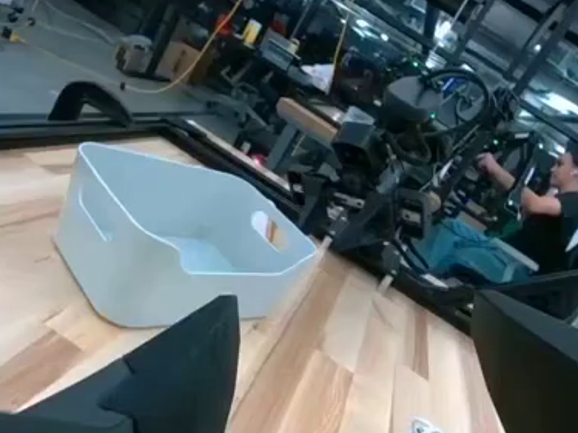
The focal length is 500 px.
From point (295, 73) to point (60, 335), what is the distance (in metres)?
3.99

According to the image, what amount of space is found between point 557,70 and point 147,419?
17.265ft

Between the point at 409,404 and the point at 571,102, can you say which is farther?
the point at 571,102

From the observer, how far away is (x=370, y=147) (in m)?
0.56

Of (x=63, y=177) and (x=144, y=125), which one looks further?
(x=144, y=125)

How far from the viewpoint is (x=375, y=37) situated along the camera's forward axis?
14.568ft

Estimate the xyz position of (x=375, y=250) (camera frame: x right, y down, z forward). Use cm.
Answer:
(13.1, 5.1, 75.3)

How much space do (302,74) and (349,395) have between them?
12.834ft

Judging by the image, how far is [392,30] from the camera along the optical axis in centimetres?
442.7

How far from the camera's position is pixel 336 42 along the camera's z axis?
444.7 centimetres

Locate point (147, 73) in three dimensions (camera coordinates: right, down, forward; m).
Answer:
(-1.274, -1.292, 4.579)

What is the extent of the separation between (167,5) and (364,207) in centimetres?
437.5

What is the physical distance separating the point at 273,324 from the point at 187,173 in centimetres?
16.8

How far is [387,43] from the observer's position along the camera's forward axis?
14.592 ft

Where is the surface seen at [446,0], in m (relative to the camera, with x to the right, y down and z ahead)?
(1.385, -1.898, 4.356)

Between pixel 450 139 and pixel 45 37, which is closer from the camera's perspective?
pixel 450 139

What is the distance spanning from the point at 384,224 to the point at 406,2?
4354 millimetres

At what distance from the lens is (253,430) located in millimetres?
338

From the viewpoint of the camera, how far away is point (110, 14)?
16.331 feet

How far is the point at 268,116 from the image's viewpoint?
4426 millimetres

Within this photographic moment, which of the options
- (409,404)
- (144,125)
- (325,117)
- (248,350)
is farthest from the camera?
(325,117)

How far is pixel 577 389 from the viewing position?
0.07 m

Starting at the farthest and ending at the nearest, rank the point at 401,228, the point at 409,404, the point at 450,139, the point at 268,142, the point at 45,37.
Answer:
1. the point at 45,37
2. the point at 268,142
3. the point at 450,139
4. the point at 401,228
5. the point at 409,404
